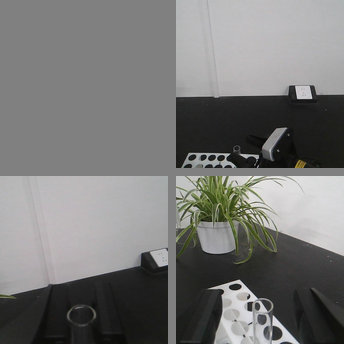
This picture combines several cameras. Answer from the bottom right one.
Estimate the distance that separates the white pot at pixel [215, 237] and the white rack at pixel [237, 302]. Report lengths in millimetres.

402

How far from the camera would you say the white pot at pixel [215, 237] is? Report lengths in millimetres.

632

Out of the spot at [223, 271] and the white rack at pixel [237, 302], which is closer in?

white rack at pixel [237, 302]

